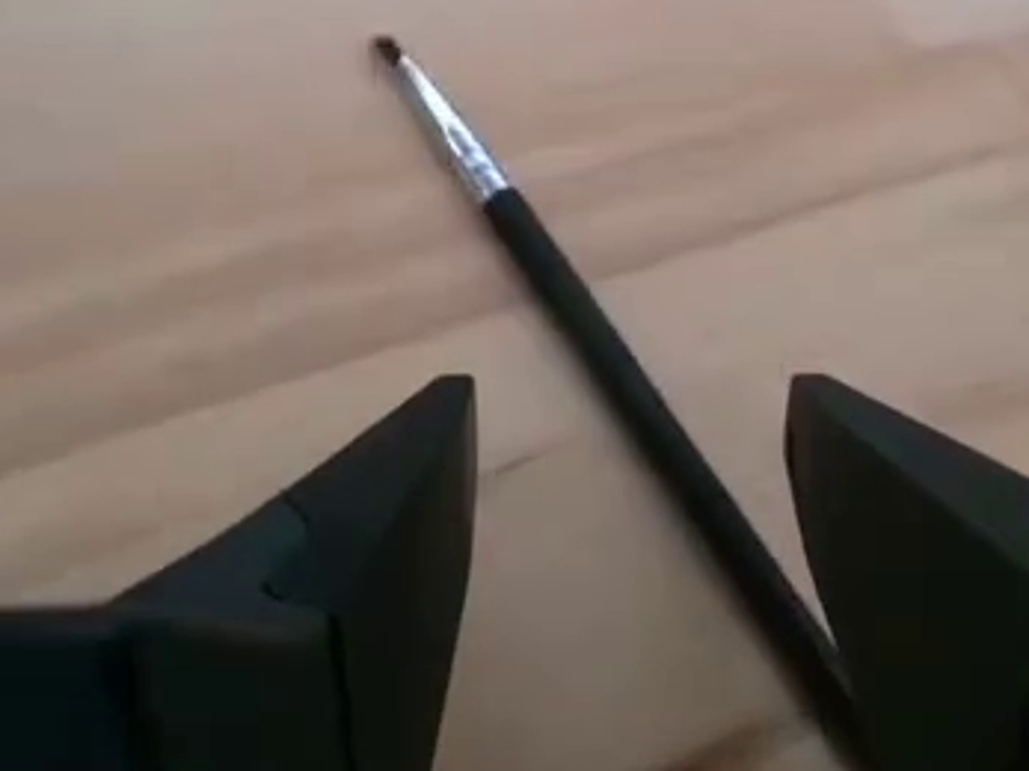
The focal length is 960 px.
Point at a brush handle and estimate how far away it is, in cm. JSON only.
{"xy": [775, 609], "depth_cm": 12.1}
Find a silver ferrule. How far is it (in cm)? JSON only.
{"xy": [472, 164], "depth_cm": 15.1}
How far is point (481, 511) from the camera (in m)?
0.123
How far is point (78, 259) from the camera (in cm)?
13.3
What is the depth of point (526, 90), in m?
0.163
